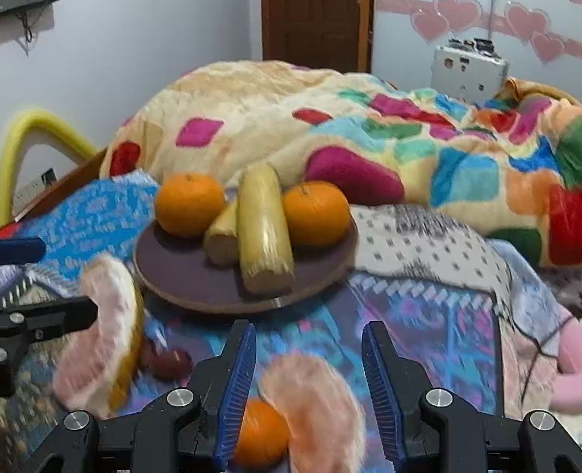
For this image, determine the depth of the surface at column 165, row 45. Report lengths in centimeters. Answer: 168.1
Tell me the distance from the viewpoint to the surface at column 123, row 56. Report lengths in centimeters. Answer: 142.0
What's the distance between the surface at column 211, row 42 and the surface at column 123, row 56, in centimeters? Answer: 84.6
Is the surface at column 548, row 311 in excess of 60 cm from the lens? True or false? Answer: false
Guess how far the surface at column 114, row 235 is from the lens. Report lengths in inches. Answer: 13.7
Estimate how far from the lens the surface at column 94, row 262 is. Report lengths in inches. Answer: 9.0
